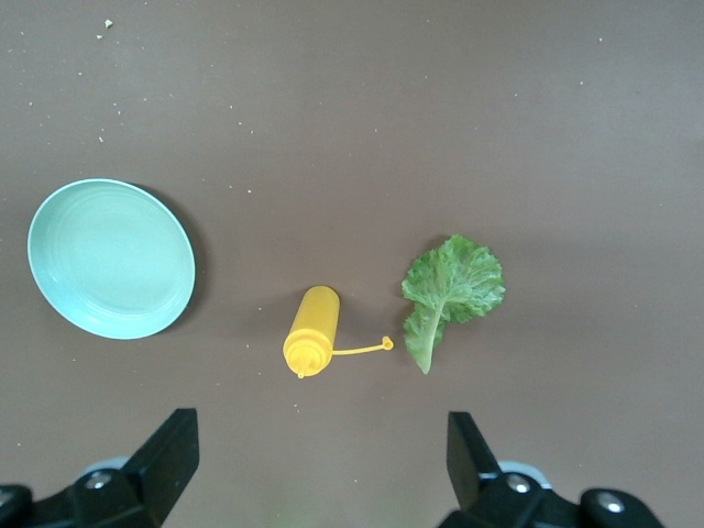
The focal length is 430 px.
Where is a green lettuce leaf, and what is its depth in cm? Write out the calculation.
Position in the image: (450, 286)
Edge pixels: (405, 331), (489, 251)
Apparent size = √((489 - 405)² + (331 - 251)²) = 116 px
Physical size ≈ 14.2 cm
Depth = focal length × physical size / apparent size = 430 × 14.2 / 116 = 52.6 cm
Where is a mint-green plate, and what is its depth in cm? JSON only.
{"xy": [111, 260], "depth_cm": 52.6}
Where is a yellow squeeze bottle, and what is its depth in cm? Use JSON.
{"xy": [312, 343], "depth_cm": 39.7}
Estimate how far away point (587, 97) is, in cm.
47.4
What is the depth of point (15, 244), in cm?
52.6
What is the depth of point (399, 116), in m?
0.481
